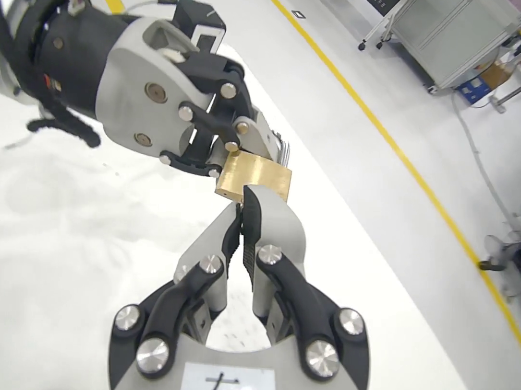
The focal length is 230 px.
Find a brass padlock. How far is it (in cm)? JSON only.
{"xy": [256, 176], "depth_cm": 14.6}
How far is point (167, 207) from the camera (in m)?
0.34
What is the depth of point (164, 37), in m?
0.12
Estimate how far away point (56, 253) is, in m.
0.28
